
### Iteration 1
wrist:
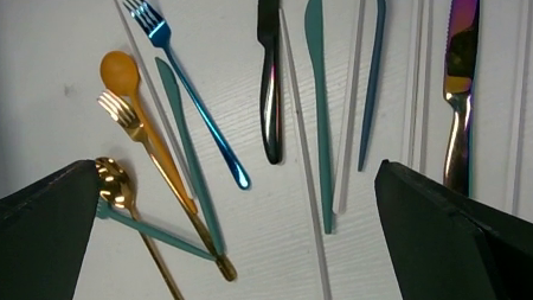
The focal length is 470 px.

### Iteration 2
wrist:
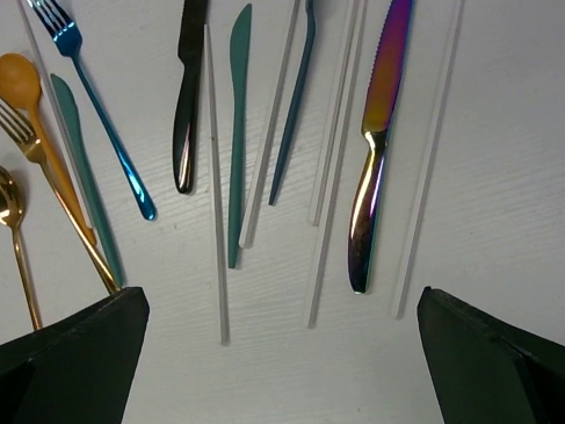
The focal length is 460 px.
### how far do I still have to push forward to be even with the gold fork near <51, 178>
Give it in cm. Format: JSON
{"result_cm": 19.4}

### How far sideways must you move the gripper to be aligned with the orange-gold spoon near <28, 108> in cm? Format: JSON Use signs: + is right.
{"right_cm": -20.9}

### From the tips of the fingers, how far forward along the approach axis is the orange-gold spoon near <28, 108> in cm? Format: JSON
{"result_cm": 24.0}

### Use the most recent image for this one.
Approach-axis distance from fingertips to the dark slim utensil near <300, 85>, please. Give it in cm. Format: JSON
{"result_cm": 19.6}

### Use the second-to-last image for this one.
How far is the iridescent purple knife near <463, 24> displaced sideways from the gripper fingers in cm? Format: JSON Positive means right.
{"right_cm": 15.1}

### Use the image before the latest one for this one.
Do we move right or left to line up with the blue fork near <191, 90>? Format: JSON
{"result": "left"}

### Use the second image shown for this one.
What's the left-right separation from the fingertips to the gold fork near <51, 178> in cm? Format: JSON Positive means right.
{"right_cm": -18.7}

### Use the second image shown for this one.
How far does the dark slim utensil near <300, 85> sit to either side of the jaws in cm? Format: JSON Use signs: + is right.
{"right_cm": 1.3}

